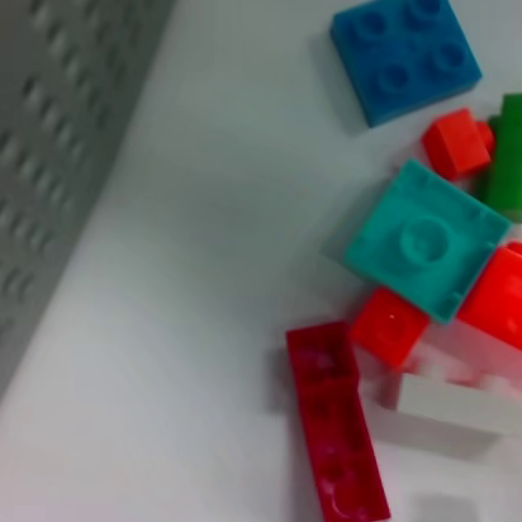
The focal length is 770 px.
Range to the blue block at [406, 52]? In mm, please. 202 millimetres
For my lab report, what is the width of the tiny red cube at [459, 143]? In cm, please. 1.7 centimetres
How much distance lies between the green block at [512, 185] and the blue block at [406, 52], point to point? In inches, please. 1.7 inches
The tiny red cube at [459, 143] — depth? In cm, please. 19.4 centimetres
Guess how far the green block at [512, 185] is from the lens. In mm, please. 193 millimetres
